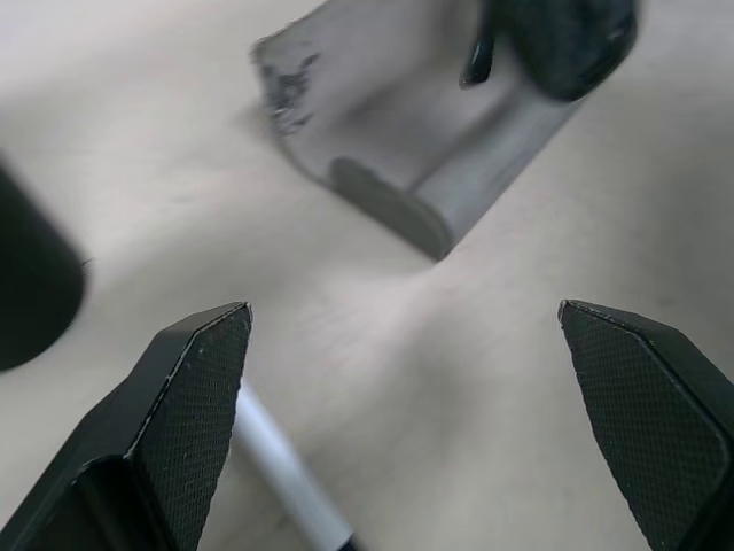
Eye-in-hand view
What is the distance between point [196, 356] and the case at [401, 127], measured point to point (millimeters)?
165
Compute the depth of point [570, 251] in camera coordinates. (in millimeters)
180
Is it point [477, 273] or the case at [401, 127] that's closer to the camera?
point [477, 273]
